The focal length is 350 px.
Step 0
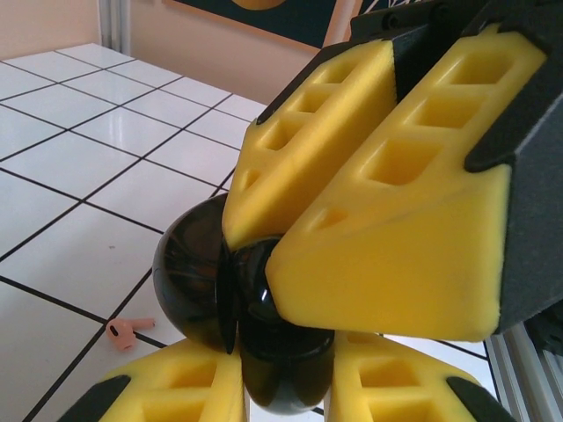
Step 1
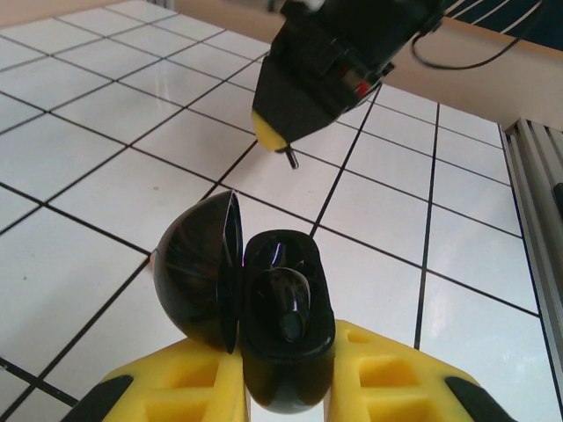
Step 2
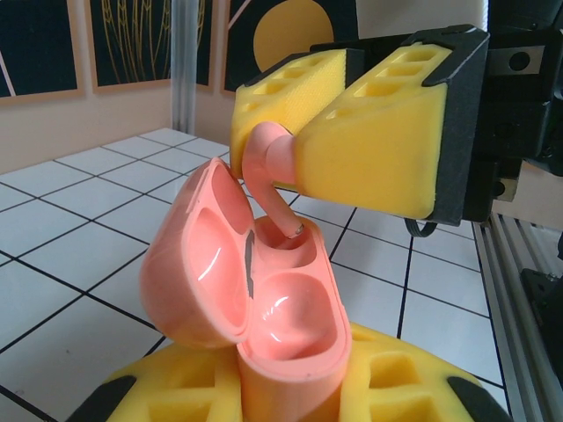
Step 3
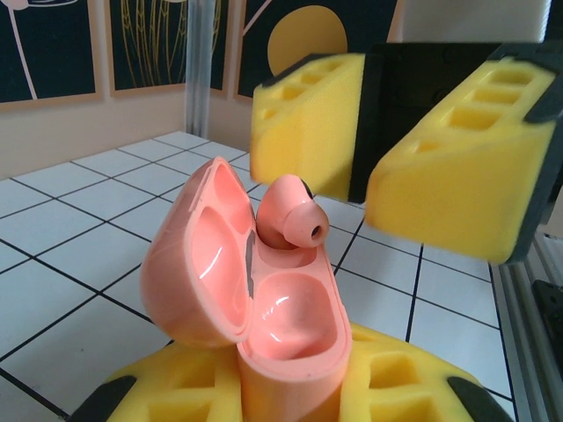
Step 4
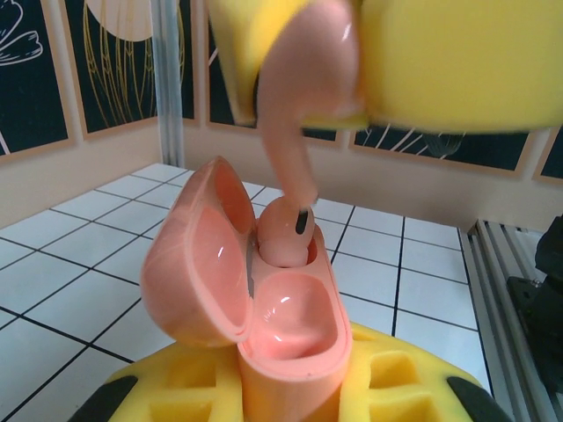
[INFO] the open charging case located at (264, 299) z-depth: 75 mm
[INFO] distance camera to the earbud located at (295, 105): 50 mm
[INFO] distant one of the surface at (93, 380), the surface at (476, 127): the surface at (93, 380)
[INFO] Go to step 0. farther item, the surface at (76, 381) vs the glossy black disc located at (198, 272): the surface at (76, 381)
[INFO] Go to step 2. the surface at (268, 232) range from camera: 102 mm
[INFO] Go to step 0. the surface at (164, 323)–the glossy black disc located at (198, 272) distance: 214 mm
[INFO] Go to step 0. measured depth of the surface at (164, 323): 255 mm
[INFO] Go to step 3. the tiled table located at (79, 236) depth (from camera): 429 mm
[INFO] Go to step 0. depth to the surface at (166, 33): 684 mm
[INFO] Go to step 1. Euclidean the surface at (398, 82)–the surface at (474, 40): 131 mm
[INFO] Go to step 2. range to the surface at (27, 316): 310 mm
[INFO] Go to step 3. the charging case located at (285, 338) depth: 69 mm
